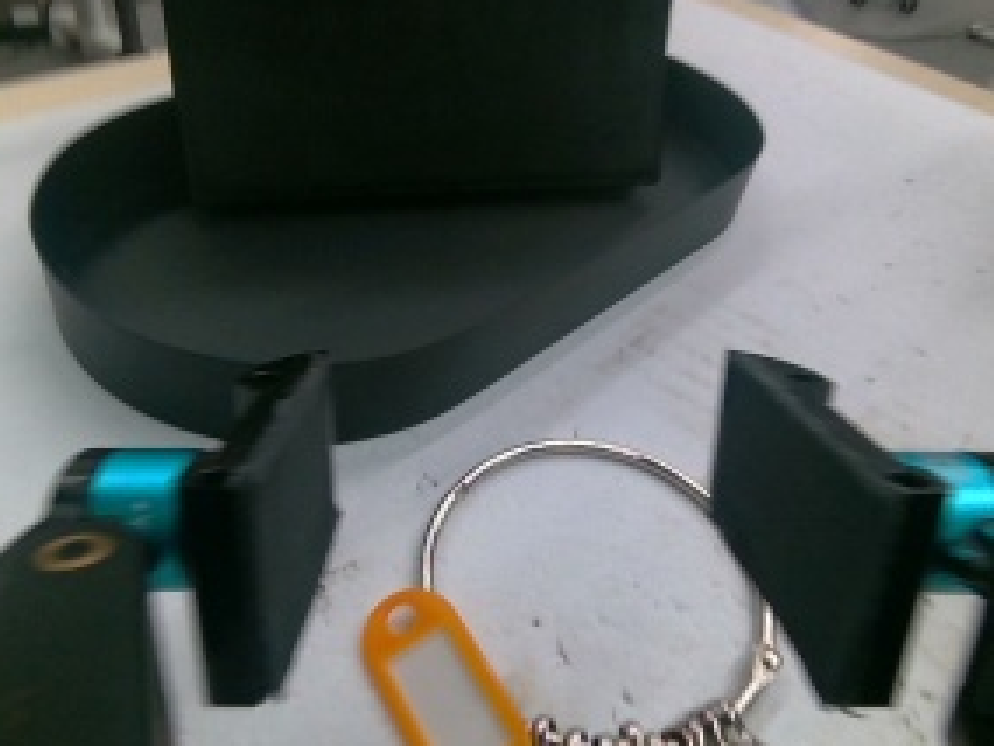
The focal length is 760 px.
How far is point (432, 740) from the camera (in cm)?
15.4
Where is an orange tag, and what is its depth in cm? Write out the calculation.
Position in the image: (456, 712)
Edge pixels: (401, 728), (495, 674)
Apparent size = sqrt((495 - 401)**2 + (728 - 674)**2) = 108 px
Actual size ~ 2.2 cm
Depth = focal length * actual size / apparent size = 760 * 2.2 / 108 = 15.5 cm
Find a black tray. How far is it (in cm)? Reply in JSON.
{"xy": [425, 288], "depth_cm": 26.0}
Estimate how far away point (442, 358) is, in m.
0.202
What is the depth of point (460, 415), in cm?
22.1
